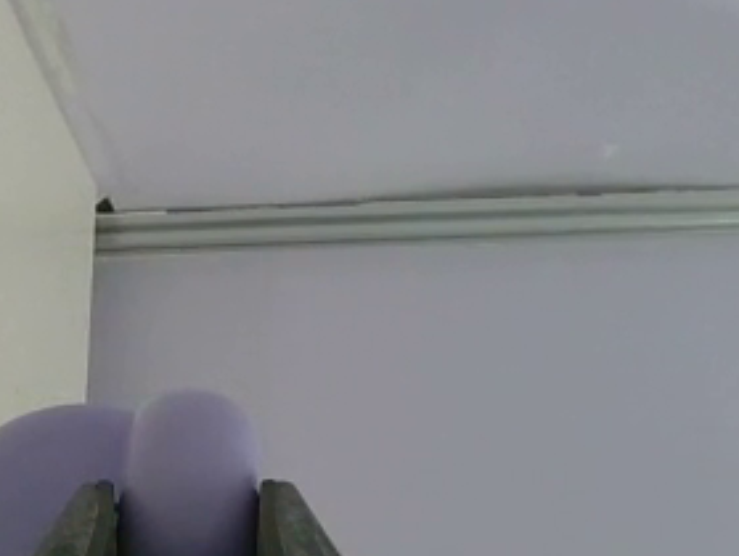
| farther item, point (610,210) vs the pale purple charging case near (3,517) | point (610,210) |
| 3D distance between point (565,263) and the pale purple charging case near (3,517) (mm) | 838 |
| farthest of point (268,533) and point (597,417) | point (597,417) |
| distance from point (141,390) to point (610,210) (mm) | 445 |
| point (613,353) distance to camera (mm) | 928 |
| lens-to-point (186,266) distance (mm) | 954 |
| depth at point (141,390) (mm) | 907 |
